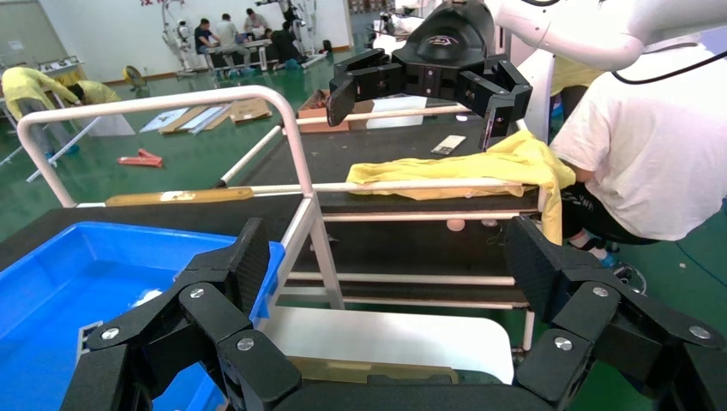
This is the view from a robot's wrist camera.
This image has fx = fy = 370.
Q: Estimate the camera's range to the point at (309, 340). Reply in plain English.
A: Its depth is about 76 centimeters.
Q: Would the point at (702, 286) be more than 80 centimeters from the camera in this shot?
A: Yes
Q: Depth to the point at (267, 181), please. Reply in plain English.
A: Roughly 140 centimeters.
